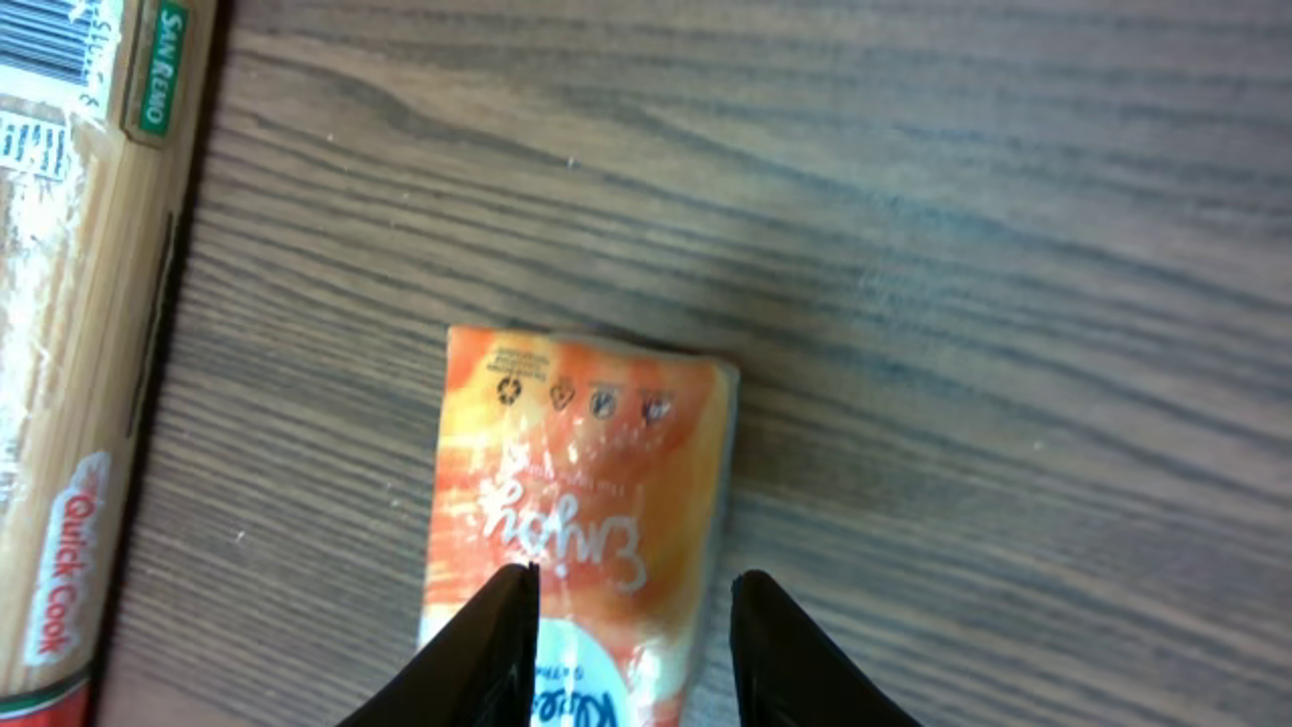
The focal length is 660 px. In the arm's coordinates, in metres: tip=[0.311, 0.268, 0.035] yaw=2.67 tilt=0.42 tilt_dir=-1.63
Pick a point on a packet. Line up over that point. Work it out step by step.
Packet: pixel (586, 421)
Spot straight below the gripper: (652, 570)
Offset right in the image ≈ -0.011 m
Offset up in the image ≈ 0.025 m
Image right, in the arm's axes = (cos(yaw), sin(yaw)) = (cos(2.67), sin(2.67)) = (-0.891, 0.454)
Image up, in the arm's axes = (-sin(yaw), cos(yaw)) = (-0.454, -0.891)
Move = offset right × image right + offset up × image up = -0.011 × (-0.891, 0.454) + 0.025 × (-0.454, -0.891) = (-0.002, -0.027) m
New position = tip + move = (0.311, 0.268) + (-0.002, -0.027) = (0.309, 0.241) m
Length of the move = √((-0.002)² + (-0.027)²) = 0.027 m
Lined up before moving (within 0.02 m)? 0.027 ≥ 0.02, so no
